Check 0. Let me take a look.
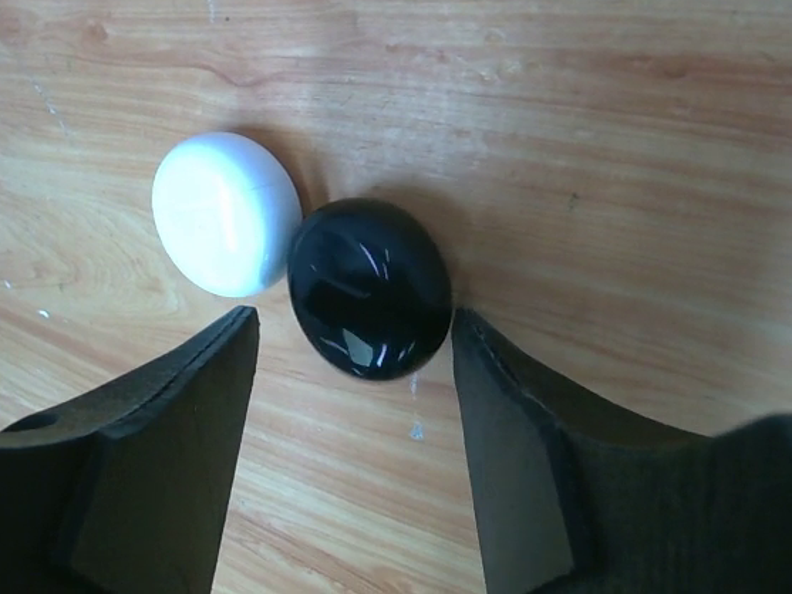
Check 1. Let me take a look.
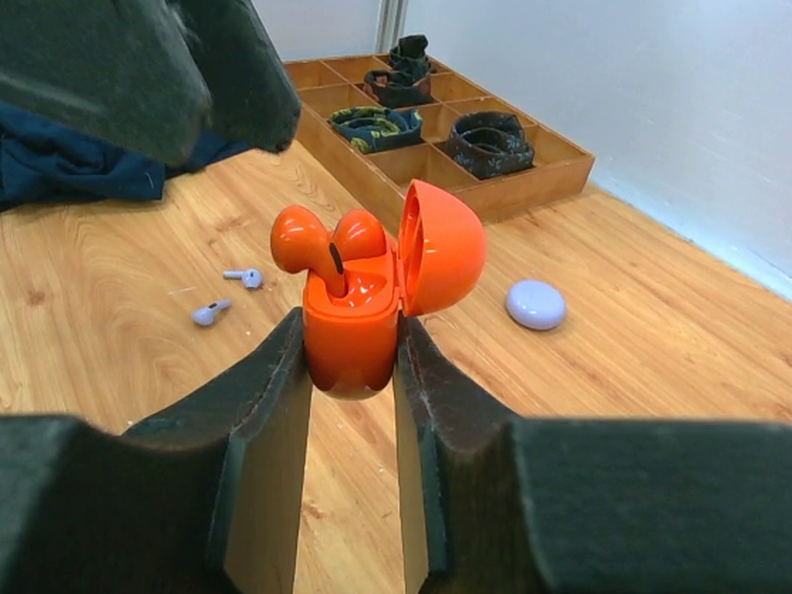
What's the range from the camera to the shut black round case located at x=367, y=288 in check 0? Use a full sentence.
Seen from the camera, the shut black round case located at x=367, y=288 in check 0 lies at a depth of 5.2in.
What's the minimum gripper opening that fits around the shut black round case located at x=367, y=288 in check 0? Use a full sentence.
Side to side, the width of the shut black round case located at x=367, y=288 in check 0 is about 1.6in.
